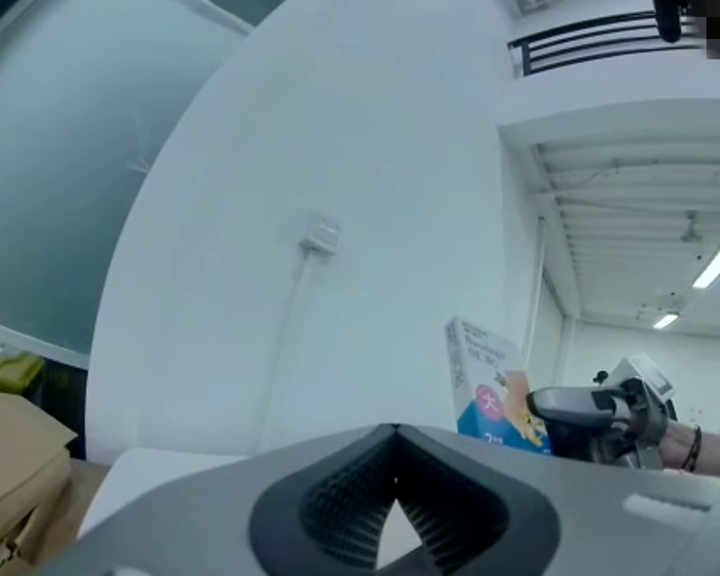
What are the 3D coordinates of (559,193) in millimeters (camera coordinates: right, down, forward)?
(1626, -807, 1670)

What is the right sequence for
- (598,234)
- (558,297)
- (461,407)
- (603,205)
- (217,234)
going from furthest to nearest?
1. (558,297)
2. (598,234)
3. (603,205)
4. (217,234)
5. (461,407)

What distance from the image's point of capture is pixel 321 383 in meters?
0.60

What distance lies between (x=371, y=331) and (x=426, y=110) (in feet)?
2.65

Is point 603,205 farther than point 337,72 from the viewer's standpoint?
Yes

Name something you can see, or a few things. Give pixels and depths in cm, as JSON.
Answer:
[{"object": "package", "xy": [488, 383], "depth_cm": 17.9}]

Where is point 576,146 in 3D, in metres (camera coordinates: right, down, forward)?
(1.504, -1.043, 1.305)

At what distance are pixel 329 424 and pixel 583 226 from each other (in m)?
2.92

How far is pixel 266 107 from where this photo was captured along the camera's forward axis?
1.570 feet

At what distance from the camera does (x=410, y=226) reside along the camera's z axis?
0.79 metres

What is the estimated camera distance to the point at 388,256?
733 millimetres

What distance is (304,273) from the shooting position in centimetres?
57.3

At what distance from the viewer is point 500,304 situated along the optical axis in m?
1.32

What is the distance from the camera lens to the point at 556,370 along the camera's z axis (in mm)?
3600

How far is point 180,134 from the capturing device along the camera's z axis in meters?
0.38

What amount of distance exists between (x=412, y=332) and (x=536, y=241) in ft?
5.75

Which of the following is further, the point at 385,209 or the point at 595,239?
the point at 595,239

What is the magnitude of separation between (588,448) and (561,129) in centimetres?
164.6
